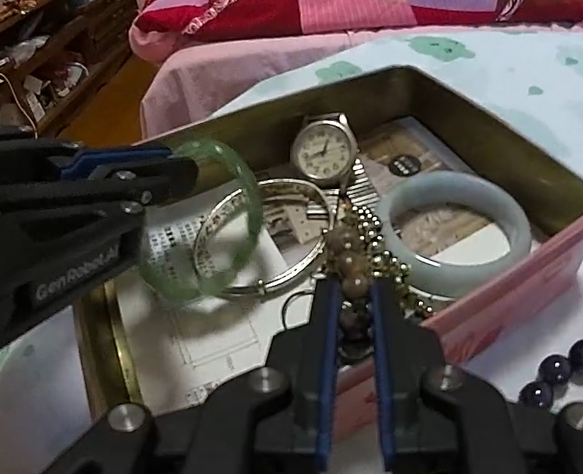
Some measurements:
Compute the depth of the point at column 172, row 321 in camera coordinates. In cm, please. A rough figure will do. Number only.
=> 19
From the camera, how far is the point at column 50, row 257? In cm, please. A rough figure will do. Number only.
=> 10
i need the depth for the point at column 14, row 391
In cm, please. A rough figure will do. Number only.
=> 17
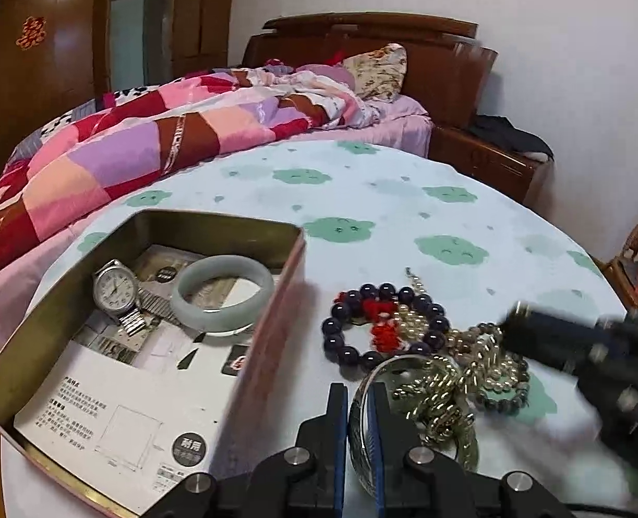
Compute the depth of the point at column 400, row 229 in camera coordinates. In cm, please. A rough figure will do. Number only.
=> 31
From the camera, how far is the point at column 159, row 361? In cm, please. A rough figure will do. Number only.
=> 17
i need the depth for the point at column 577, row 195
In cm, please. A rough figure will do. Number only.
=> 126
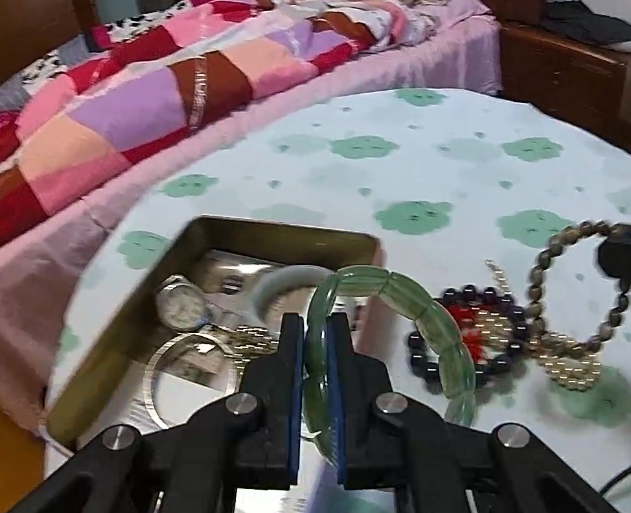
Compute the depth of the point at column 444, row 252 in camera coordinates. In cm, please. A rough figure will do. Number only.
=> 30
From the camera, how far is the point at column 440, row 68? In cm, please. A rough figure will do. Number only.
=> 113
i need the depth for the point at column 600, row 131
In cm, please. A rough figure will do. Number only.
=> 112
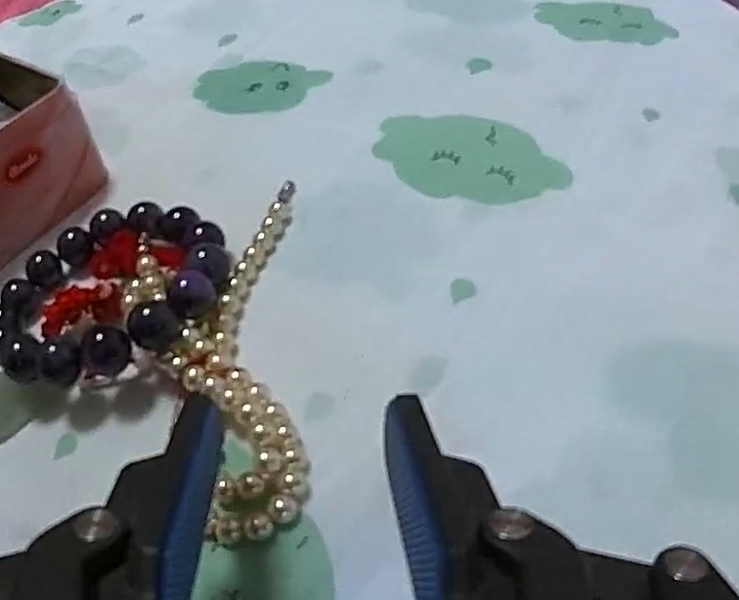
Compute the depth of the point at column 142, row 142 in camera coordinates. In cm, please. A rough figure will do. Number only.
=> 24
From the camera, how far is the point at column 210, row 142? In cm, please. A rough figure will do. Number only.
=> 23
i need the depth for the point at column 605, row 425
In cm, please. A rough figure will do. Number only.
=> 13
